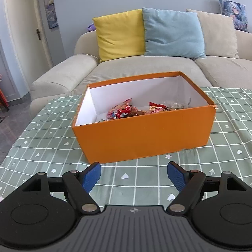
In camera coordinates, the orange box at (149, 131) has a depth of 0.28 meters.
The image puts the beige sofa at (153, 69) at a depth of 0.74 meters.
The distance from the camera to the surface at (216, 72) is 0.65 meters.
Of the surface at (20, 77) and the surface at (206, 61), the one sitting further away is the surface at (20, 77).
